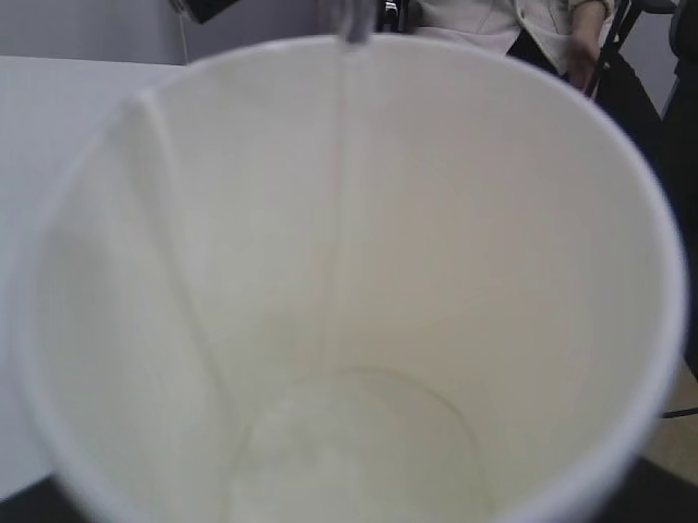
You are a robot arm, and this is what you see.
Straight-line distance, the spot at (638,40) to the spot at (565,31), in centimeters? 42.9 centimeters
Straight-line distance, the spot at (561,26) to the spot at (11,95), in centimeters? 100.2 centimeters
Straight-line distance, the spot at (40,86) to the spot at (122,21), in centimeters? 57.8 centimeters
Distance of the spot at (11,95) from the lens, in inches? 19.4 inches
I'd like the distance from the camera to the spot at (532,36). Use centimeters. 109.8 centimeters
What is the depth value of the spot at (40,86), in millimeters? 510 millimeters
